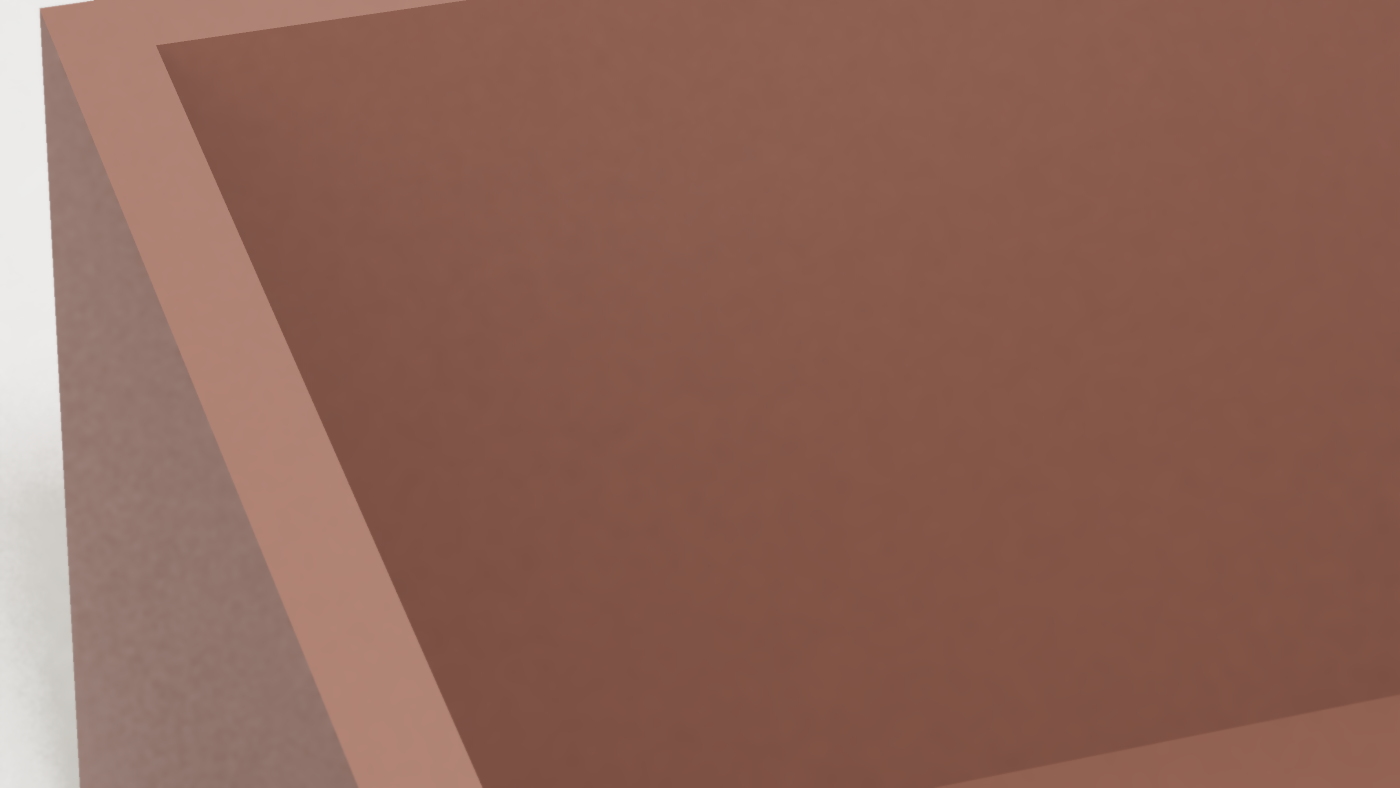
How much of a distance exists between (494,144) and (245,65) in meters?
0.029

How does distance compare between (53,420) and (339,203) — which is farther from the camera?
(53,420)

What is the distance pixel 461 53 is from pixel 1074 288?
3.16 inches

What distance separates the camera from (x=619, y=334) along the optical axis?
484mm

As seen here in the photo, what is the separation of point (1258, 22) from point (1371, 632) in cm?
9.3

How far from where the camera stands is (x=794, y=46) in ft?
1.540

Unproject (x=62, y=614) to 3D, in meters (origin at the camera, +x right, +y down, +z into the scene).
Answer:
(-0.077, 0.026, 0.563)

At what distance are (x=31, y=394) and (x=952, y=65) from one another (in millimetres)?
166

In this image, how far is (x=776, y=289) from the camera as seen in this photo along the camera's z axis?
48.8 centimetres

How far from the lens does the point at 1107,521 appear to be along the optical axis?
1.718ft

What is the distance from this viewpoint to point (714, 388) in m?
0.493

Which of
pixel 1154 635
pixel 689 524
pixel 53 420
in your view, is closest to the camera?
pixel 689 524

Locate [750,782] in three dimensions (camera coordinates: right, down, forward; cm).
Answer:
(0.6, 4.4, 53.0)

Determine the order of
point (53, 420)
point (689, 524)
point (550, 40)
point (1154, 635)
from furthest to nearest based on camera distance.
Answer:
point (53, 420) → point (1154, 635) → point (689, 524) → point (550, 40)

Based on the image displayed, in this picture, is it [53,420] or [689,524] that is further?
[53,420]

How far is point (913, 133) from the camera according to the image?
1.579 ft

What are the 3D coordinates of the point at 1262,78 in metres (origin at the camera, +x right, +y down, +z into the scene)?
(0.059, -0.033, 0.492)

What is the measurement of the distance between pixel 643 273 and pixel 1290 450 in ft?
0.287

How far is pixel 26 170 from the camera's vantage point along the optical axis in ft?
2.087

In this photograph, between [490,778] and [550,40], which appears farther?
[490,778]

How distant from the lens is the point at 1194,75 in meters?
0.489

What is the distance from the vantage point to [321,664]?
37.5 centimetres

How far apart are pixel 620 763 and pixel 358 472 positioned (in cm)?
5.6
